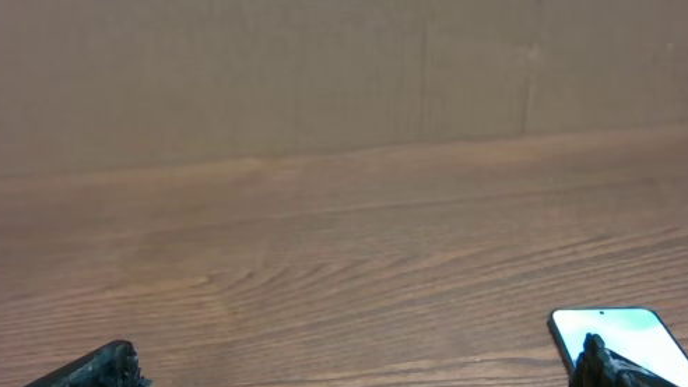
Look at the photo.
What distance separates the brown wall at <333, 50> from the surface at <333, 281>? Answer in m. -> 0.314
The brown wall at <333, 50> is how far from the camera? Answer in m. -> 0.570
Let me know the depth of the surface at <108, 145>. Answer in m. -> 0.602
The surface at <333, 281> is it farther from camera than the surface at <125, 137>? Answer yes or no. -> No
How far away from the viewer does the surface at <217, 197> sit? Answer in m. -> 0.525
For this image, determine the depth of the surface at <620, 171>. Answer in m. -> 0.524
